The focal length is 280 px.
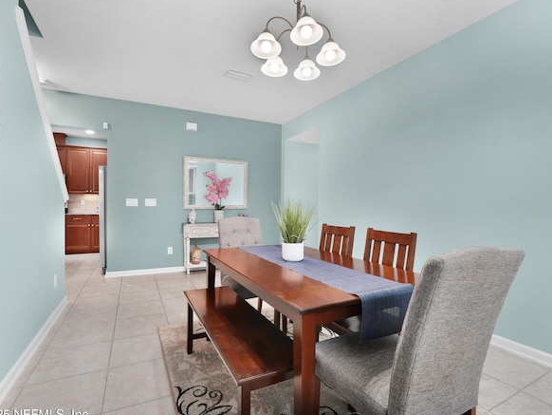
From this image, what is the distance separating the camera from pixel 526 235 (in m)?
2.13

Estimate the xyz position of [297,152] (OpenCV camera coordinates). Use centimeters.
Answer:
(43, -111, 571)

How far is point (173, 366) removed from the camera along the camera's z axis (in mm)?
1916

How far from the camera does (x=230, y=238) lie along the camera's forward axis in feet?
9.15

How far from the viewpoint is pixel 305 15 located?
170 centimetres

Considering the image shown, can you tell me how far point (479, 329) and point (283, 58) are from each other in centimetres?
294

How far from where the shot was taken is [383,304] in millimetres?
1237

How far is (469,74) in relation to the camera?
2487mm

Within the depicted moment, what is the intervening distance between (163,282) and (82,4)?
127 inches

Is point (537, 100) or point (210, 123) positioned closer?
point (537, 100)

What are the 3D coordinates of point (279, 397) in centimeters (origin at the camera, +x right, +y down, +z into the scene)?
(2, 108, 161)

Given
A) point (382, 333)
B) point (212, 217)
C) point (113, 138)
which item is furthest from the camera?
point (212, 217)

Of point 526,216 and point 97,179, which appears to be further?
point 97,179

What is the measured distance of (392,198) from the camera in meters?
3.19

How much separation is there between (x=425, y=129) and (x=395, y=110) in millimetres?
467

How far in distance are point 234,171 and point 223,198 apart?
21.7 inches

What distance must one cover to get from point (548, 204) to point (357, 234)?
1878mm

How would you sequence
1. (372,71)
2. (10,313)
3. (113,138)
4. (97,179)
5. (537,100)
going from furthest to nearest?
1. (97,179)
2. (113,138)
3. (372,71)
4. (537,100)
5. (10,313)

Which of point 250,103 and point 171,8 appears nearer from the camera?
point 171,8

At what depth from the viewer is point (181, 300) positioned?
10.8 feet

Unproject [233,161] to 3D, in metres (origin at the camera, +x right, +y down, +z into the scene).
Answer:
(-0.77, -0.83, 5.12)

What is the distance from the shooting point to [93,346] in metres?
2.19

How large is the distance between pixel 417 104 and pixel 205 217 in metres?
3.62
